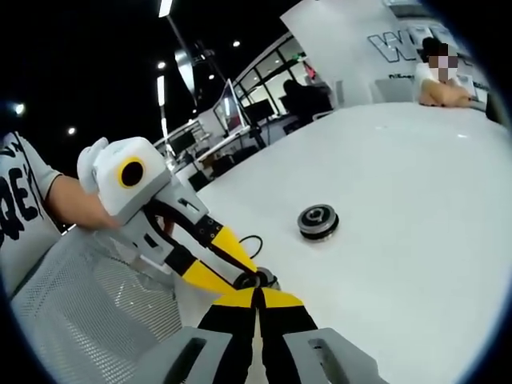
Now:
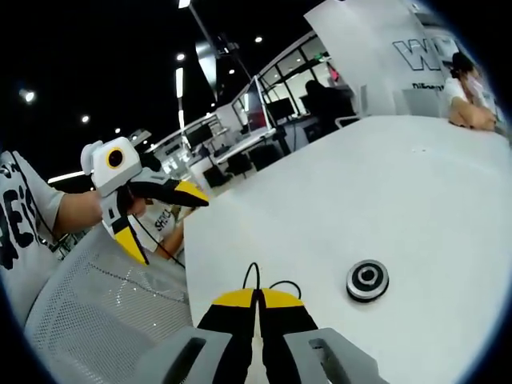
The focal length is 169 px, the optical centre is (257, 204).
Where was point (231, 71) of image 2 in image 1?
[211, 76]
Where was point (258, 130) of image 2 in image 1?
[235, 129]
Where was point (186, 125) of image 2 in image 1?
[169, 133]
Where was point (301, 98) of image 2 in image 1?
[280, 98]
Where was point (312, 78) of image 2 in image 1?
[290, 77]
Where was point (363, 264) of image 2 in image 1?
[312, 208]
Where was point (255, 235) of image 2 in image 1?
[229, 210]
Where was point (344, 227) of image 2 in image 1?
[302, 191]
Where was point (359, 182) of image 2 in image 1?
[320, 158]
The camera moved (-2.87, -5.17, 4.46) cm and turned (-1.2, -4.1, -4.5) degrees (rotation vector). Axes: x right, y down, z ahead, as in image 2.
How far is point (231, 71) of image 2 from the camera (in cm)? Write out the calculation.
In image 1: (211, 76)
Lens distortion: too large to triangulate
Estimated depth ≈ 308.8 cm
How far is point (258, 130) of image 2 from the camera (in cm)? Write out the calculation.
In image 1: (235, 129)
Lens distortion: too large to triangulate
Estimated depth ≈ 71.4 cm
